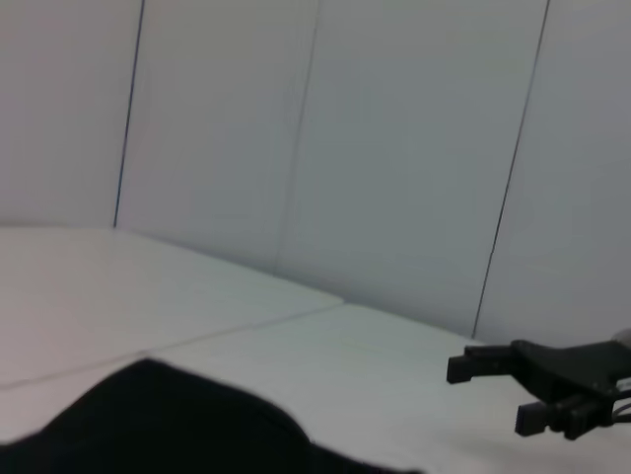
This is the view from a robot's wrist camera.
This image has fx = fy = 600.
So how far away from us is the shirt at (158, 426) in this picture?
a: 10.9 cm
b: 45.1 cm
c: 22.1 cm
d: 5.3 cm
b

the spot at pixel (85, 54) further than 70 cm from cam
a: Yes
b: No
a

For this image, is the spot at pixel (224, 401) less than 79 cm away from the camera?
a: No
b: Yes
b

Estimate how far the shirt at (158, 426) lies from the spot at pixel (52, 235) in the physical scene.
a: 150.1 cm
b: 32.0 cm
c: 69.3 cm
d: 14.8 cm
c

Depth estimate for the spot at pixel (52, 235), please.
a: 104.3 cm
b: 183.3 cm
a

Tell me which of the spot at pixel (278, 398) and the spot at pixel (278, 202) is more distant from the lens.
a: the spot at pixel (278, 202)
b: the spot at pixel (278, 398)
a

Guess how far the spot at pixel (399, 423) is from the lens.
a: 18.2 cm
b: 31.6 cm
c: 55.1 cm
c

